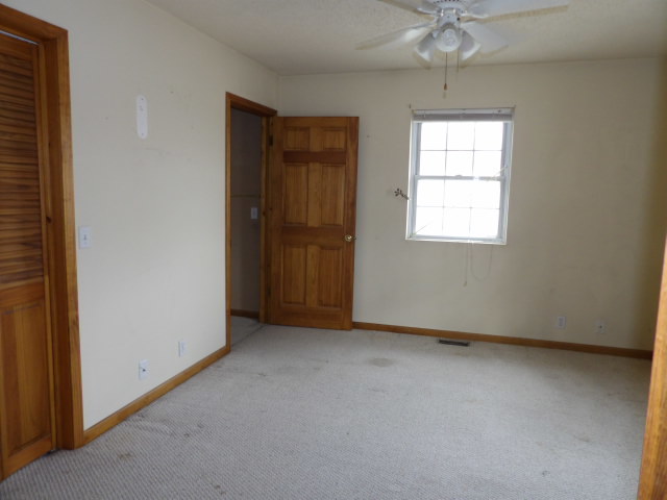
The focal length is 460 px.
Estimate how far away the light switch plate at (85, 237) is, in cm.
238.6
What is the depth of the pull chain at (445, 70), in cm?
227.0
